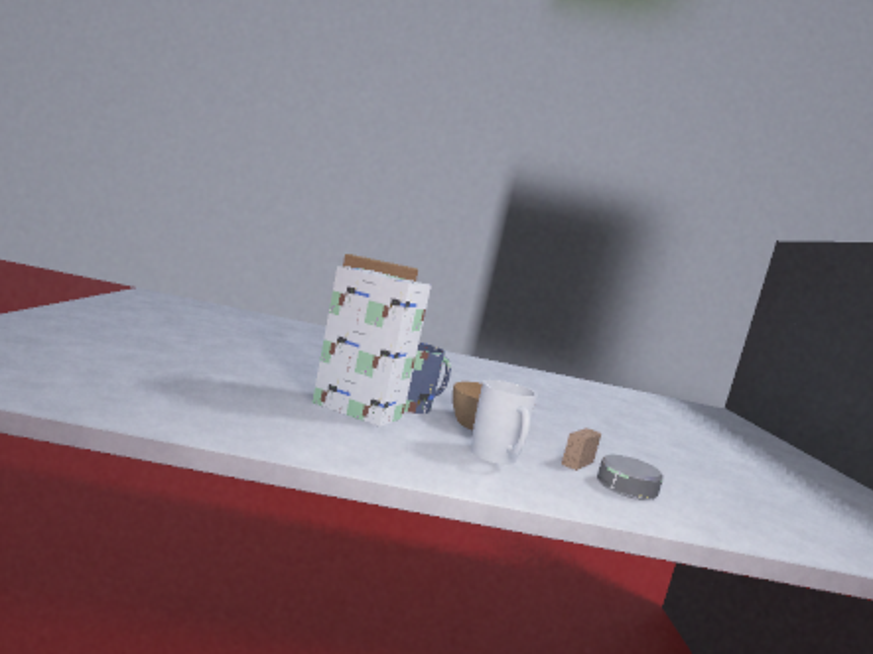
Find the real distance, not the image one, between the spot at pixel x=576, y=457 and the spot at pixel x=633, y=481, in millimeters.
96 millimeters
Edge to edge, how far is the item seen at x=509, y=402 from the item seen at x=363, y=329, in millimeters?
123 millimeters
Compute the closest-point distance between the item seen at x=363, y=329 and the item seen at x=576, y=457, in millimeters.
251 millimeters
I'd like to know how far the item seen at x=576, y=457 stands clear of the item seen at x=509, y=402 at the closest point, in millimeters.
68 millimeters
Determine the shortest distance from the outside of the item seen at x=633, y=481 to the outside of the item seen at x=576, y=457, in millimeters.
28 millimeters
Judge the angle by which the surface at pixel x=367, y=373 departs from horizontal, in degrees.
90°
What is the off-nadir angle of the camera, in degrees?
82°
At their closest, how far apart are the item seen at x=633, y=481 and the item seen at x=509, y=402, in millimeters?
112 millimeters
